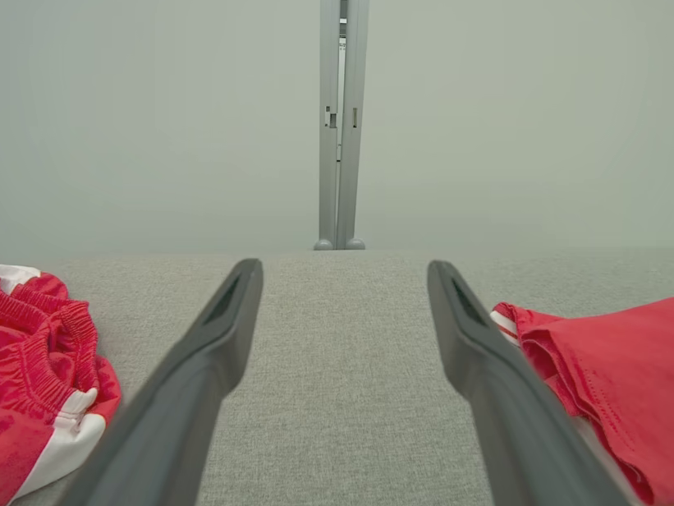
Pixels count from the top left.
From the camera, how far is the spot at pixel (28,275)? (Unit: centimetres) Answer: 37.1 cm
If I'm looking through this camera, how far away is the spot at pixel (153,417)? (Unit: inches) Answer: 2.4 in
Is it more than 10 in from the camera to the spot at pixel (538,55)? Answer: yes
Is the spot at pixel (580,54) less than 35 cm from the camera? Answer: no
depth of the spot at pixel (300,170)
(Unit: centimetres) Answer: 77.3 cm
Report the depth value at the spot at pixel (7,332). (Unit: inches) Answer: 11.0 in
